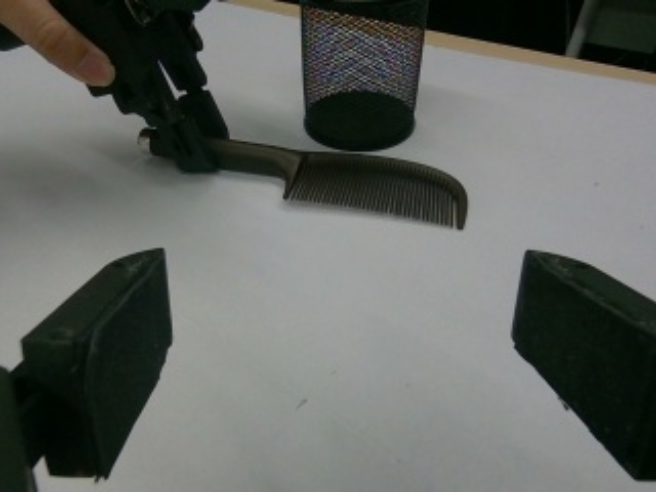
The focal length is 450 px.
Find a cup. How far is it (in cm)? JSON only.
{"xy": [361, 35], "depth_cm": 25.6}
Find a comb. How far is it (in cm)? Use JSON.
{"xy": [384, 185], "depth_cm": 27.4}
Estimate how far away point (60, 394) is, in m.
0.063
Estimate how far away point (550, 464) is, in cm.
15.8
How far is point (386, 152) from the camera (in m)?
0.308
